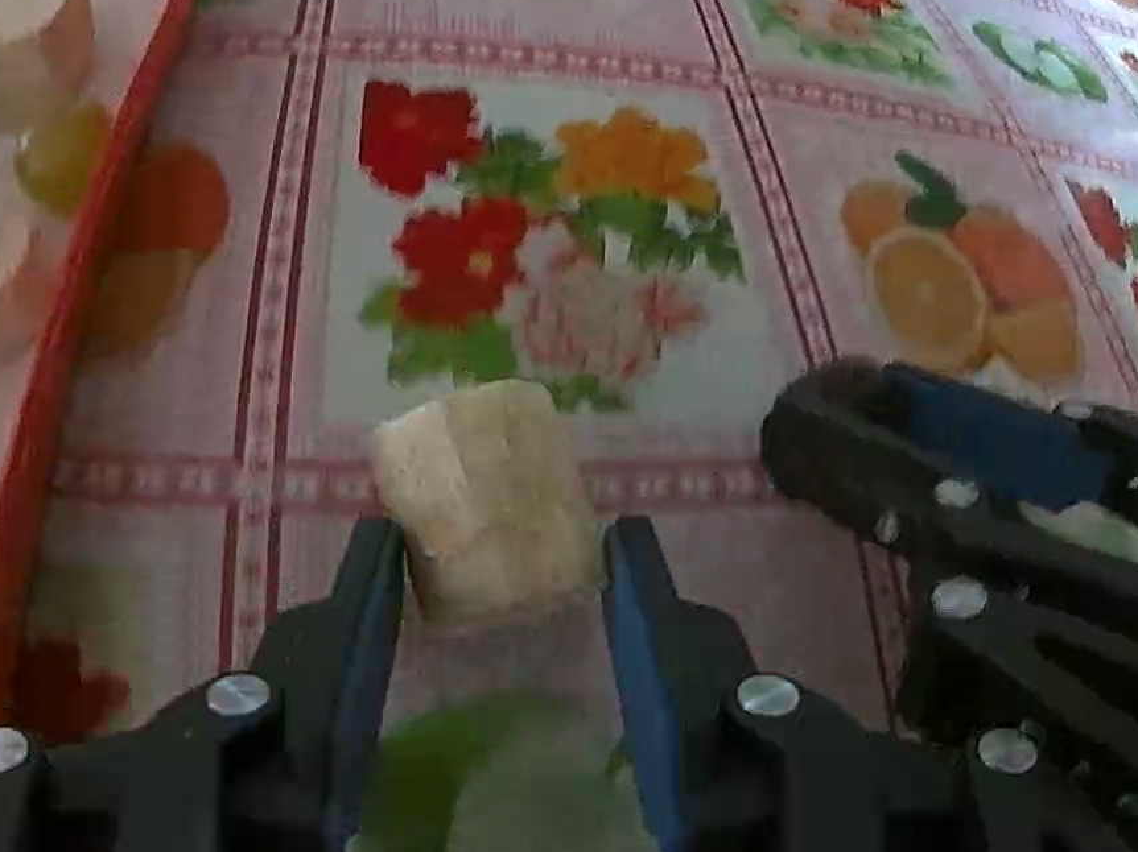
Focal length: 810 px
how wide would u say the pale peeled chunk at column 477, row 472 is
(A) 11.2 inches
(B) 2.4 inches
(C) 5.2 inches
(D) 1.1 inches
(D) 1.1 inches
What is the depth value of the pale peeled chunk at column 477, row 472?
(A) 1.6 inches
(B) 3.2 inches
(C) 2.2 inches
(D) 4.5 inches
(D) 4.5 inches
